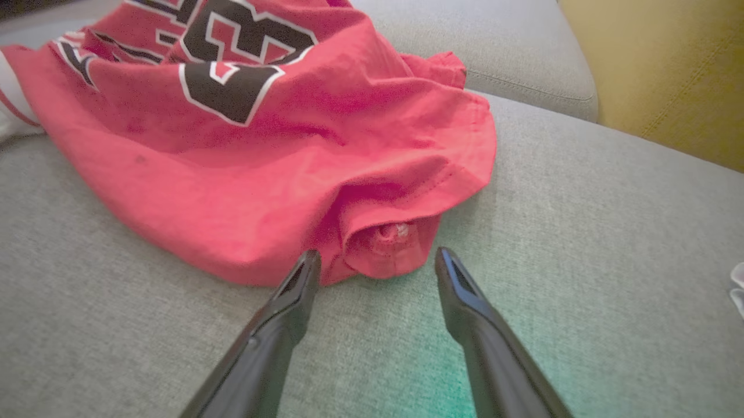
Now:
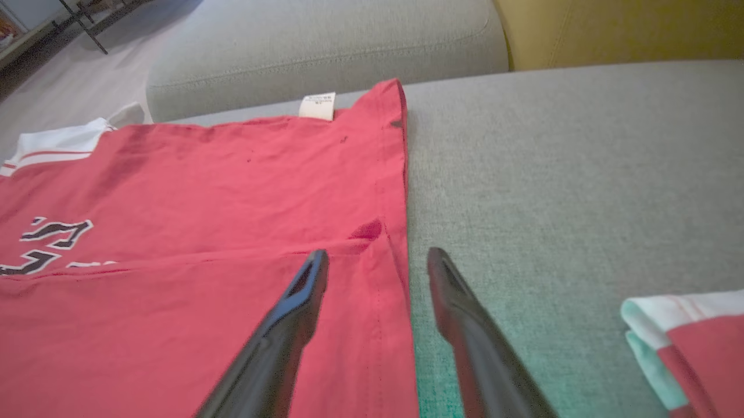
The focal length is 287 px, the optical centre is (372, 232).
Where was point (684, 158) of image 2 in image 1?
out of view
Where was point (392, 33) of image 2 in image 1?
[518, 71]
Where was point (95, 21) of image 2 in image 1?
out of view
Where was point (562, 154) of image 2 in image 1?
[682, 179]
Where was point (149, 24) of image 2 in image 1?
out of view
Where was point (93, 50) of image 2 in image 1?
out of view
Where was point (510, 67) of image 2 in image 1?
hidden
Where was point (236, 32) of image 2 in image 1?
[386, 18]
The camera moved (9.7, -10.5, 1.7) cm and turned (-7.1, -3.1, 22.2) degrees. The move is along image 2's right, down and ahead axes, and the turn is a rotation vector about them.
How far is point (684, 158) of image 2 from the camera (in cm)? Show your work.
Same point in image 1: out of view, so can't triangulate
Estimated depth: about 15.2 cm
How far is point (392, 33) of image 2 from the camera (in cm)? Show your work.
Same point in image 1: (518, 71)
Lens distortion: small
Without the rotation = (518, 71) rotated by (7.1, 3.1, -22.2) degrees = (464, -37)
Parallax in x = 464 - 392 = 72 px
Pixels from centre = 464 - 372 = 92 px
Depth = (focal length * move right - pixels from centre * move ahead) / parallax = (287 * 9.7 - 92 * 1.7) / 72 = (2783.9 - 156.4) / 72 = 2627.5 / 72 = 36.5 cm
